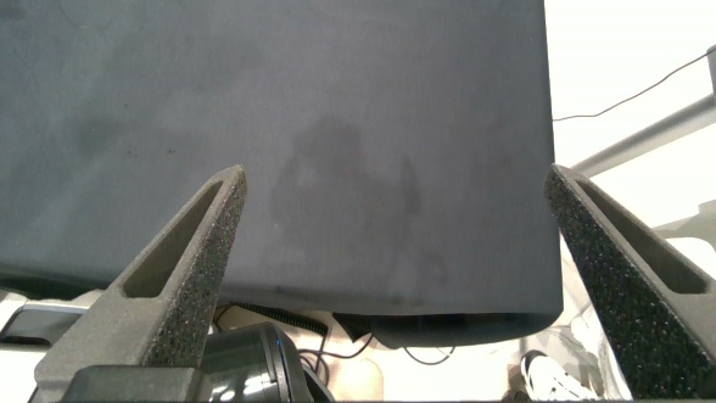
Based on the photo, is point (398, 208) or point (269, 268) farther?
point (398, 208)

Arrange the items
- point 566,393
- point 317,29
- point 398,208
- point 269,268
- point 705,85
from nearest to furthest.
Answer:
point 269,268 → point 398,208 → point 317,29 → point 705,85 → point 566,393

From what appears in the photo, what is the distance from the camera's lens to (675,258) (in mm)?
85

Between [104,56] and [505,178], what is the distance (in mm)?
397

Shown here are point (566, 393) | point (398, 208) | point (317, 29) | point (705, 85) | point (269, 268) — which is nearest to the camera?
point (269, 268)

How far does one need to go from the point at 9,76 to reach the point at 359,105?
307mm

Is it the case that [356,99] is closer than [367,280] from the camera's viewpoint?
No

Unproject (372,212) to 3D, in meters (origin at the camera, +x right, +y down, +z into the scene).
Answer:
(0.013, 0.010, 0.364)

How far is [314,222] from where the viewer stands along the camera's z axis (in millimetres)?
352

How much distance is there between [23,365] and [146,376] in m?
0.34

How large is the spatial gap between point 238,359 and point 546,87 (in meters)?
0.41

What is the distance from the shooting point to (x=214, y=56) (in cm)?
37.3

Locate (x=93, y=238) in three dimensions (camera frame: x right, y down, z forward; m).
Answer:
(-0.213, 0.029, 0.318)

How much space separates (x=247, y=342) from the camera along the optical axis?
7.58 inches

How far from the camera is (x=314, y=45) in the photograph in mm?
394

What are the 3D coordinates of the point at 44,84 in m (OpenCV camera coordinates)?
(-0.273, -0.102, 0.342)

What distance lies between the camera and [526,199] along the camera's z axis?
15.51 inches

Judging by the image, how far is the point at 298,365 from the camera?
0.20 metres

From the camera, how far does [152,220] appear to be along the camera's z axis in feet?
1.07

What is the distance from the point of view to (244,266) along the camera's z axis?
0.33 meters

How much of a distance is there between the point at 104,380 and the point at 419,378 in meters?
1.01

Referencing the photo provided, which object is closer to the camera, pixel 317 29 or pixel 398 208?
pixel 398 208

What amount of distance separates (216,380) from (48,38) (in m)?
0.36
